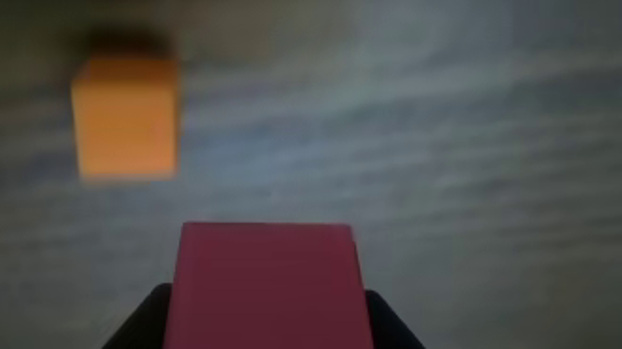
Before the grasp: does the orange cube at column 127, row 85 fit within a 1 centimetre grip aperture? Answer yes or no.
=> no
